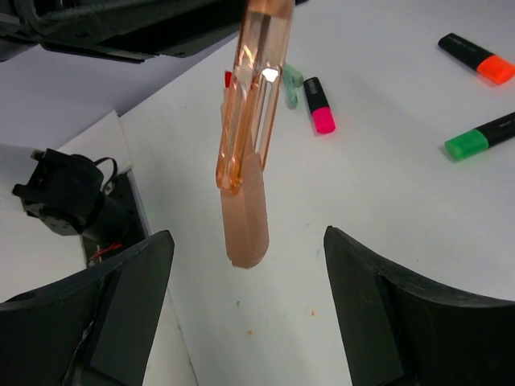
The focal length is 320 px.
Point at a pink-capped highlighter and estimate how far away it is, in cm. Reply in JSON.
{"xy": [324, 124], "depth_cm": 41.5}
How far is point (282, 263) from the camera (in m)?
0.358
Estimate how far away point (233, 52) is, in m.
0.594
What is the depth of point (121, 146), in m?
0.569
